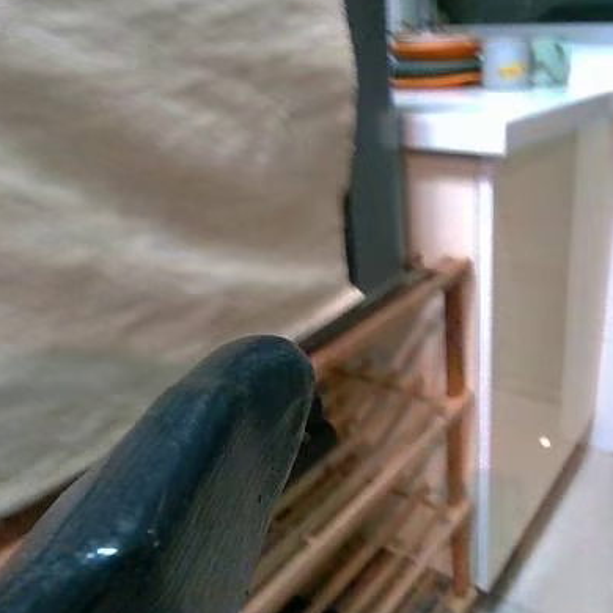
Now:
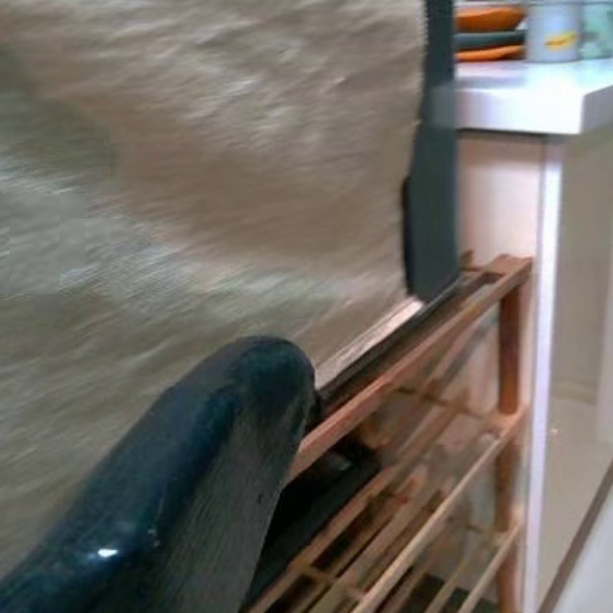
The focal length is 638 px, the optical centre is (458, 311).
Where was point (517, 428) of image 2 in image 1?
[464, 411]
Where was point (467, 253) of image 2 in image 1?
[417, 256]
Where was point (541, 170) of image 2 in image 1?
[475, 184]
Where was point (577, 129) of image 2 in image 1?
[502, 149]
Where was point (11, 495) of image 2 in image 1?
[33, 406]
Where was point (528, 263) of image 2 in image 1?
[466, 264]
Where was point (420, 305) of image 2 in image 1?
[364, 295]
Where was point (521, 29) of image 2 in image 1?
[478, 59]
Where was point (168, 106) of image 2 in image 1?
[149, 137]
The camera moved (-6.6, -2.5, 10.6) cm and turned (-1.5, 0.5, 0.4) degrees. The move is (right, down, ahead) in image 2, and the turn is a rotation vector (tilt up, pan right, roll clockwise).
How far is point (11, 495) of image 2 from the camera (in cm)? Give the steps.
Same point in image 1: (33, 406)
Lens distortion: small
With the camera's turn undone = (33, 406) rotated by (1.5, -0.5, -0.4) degrees = (27, 392)
Disparity in y = 392 - 495 = -103 px
Pixels from centre = 392 - 311 = 81 px
Depth = (focal length * move down - pixels from centre * move ahead) / disparity = (638 * (-2.5) - 81 * 10.6) / (-103) = (-1595 - 858.6) / (-103) = -2453.6 / (-103) = 23.8 cm
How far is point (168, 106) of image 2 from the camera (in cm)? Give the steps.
Same point in image 1: (149, 137)
Lens distortion: small
With the camera's turn undone = (149, 137) rotated by (1.5, -0.5, -0.4) degrees = (138, 120)
Disparity in x = 138 - 168 = -30 px
Pixels from centre = 138 - 458 = -320 px
Depth = (focal length * move right - pixels from centre * move ahead) / disparity = (638 * (-6.6) - (-320) * 10.6) / (-30) = (-4210.8 - (-3392)) / (-30) = -818.8 / (-30) = 27.3 cm
